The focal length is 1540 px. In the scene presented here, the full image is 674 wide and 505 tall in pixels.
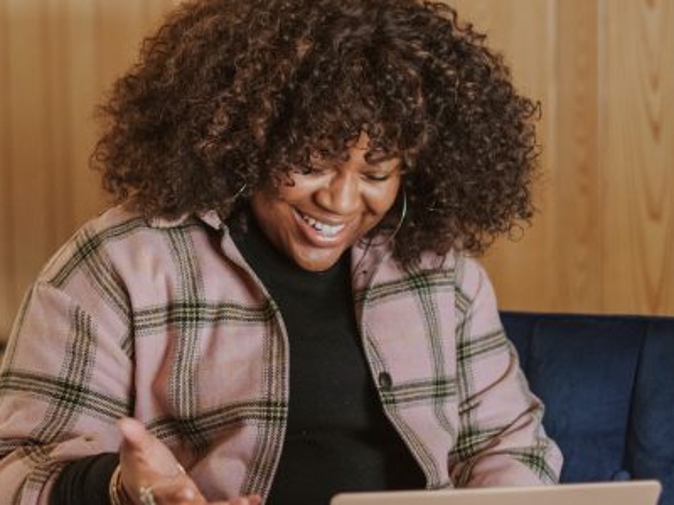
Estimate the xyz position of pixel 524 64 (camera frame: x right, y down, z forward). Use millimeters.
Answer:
(296, -297, 2464)

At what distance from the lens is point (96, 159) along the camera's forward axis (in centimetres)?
194

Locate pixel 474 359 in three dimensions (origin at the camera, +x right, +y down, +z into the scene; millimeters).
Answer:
(168, 132, 1923)

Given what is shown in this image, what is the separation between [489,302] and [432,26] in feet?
1.22

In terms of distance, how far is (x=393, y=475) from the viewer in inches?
71.4

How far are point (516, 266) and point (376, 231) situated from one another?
66 centimetres

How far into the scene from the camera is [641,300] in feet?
7.88

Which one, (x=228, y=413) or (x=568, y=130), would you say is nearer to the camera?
(x=228, y=413)

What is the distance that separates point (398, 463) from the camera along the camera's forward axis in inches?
71.5

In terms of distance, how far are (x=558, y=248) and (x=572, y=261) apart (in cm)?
3

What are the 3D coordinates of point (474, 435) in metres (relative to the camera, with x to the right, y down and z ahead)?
(0.17, 0.22, 1.90)

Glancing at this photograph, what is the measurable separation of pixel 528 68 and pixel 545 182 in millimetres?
183

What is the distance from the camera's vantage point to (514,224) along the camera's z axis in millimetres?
1992

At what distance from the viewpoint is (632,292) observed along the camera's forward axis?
241 cm

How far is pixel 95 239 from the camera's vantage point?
5.78ft

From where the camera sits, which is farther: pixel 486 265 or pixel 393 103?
pixel 486 265

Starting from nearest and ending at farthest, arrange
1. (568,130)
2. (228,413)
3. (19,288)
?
(228,413), (568,130), (19,288)

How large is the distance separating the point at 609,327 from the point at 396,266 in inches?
11.7

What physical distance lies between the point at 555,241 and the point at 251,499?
116 cm

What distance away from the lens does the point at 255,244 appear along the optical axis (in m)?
1.84

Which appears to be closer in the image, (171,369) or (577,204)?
(171,369)

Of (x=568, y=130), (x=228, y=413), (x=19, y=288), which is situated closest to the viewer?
(x=228, y=413)

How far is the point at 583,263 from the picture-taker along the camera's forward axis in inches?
96.3
